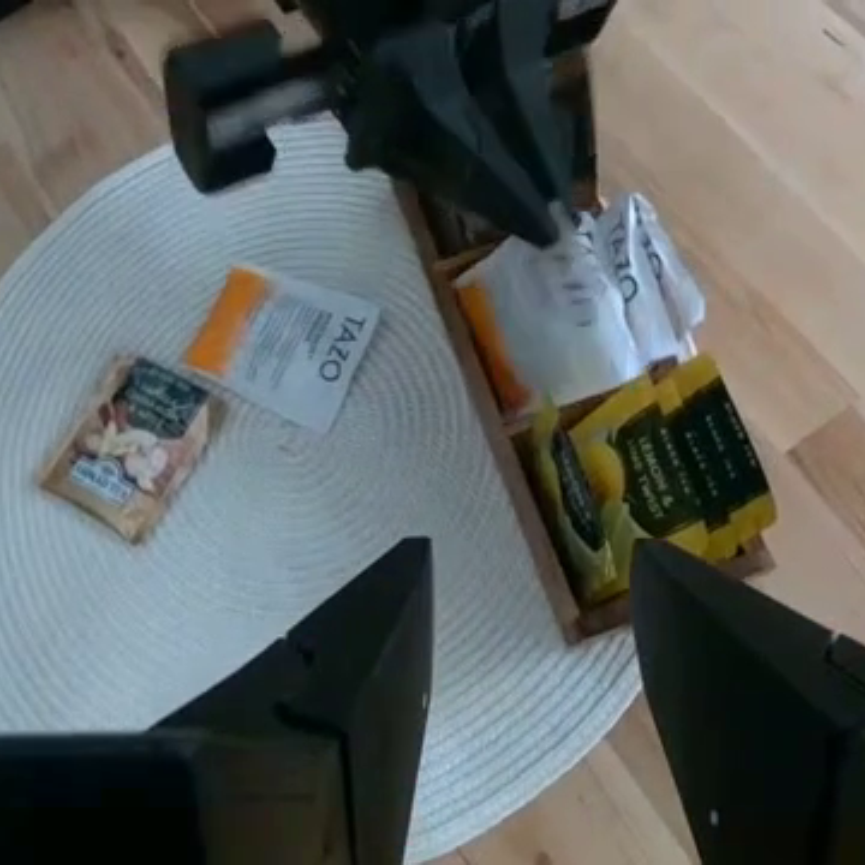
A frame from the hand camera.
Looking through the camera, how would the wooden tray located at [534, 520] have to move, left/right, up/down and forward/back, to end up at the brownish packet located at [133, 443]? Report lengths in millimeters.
Left: 183 millimetres, up: 30 millimetres, forward: 54 millimetres.

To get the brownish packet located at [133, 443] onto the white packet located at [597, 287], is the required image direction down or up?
Up.

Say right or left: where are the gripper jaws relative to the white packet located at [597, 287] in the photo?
Left.

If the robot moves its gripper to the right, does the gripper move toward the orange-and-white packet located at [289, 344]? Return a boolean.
False

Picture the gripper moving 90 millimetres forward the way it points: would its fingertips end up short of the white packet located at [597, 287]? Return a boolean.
True

